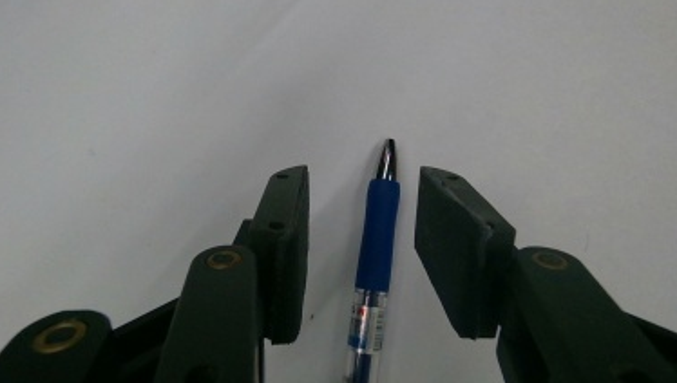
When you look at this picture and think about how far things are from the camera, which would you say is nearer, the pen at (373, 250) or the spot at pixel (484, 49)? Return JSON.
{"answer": "pen at (373, 250)"}
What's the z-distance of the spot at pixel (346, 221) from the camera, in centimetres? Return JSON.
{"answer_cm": 14.7}
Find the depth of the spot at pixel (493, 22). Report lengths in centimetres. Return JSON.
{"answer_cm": 16.0}
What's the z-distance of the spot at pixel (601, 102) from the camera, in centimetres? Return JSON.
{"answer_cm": 15.4}
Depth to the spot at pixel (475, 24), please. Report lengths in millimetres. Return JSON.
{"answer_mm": 160}
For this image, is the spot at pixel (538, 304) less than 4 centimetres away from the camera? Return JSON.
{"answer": false}
